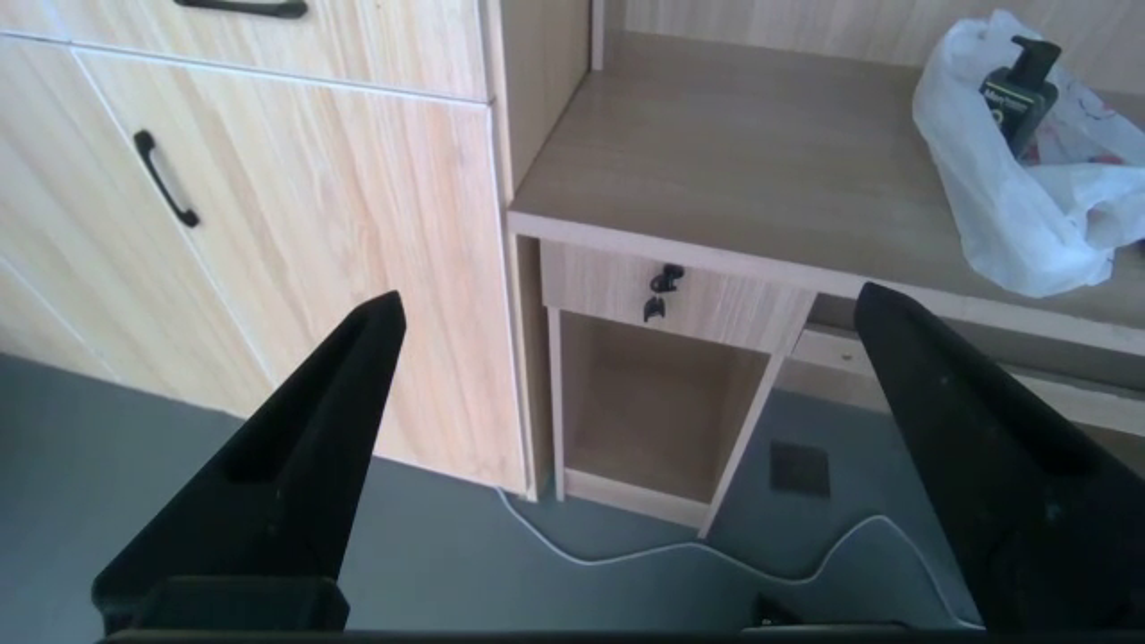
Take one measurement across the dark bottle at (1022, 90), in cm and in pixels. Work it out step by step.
Actual size ~ 5.8 cm
Endpoints: (992, 71), (1049, 108)
Size in the image = sqrt((1049 - 992)**2 + (108 - 71)**2) = 68 px
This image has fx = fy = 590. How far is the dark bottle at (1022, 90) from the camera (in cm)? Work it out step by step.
Distance from the camera = focal length * actual size / size in the image = 590 * 5.8 / 68 = 50.3 cm
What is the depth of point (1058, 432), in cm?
8.3
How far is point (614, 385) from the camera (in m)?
0.984
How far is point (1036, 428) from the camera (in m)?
0.085
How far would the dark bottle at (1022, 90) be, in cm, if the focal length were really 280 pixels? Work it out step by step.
Distance from the camera = focal length * actual size / size in the image = 280 * 5.8 / 68 = 23.9 cm
